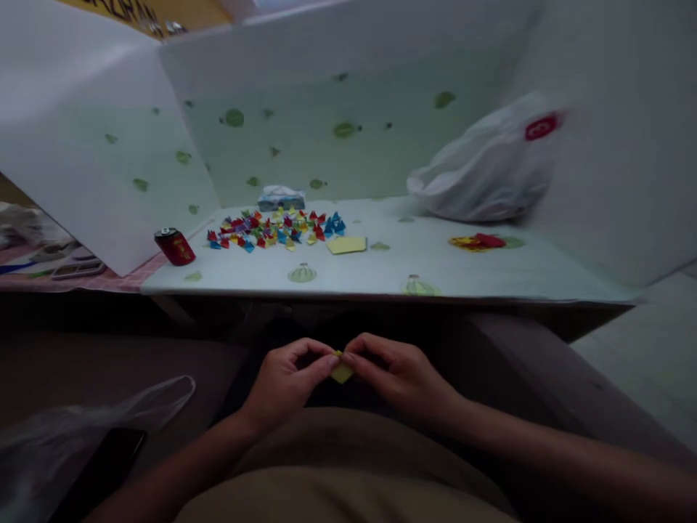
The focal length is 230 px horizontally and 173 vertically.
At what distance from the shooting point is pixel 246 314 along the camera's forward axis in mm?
1114

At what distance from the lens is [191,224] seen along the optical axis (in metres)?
0.67

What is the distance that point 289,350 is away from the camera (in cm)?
23.9

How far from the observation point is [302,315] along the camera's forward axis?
3.571ft

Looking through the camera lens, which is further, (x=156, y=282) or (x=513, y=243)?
(x=513, y=243)

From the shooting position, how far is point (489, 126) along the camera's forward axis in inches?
25.82

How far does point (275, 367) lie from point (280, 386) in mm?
22

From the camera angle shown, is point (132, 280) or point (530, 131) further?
point (530, 131)

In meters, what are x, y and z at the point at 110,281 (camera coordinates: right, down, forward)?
(-0.569, 0.065, 0.406)

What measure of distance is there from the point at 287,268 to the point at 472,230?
46.6cm

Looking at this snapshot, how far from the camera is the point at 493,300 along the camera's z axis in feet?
1.47

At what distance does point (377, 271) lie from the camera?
0.51 metres

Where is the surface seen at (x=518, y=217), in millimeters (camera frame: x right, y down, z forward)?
(387, -139, 704)

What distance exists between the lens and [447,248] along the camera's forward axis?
0.59 metres

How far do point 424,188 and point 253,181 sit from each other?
22.80 inches

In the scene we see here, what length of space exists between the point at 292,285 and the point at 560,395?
39.6 centimetres

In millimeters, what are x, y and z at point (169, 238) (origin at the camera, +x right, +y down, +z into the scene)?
(-416, -74, 439)

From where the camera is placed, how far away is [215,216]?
0.79 m

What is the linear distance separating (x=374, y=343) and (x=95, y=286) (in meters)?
0.64

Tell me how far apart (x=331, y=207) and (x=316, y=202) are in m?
0.11

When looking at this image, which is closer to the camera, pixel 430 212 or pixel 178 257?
pixel 178 257
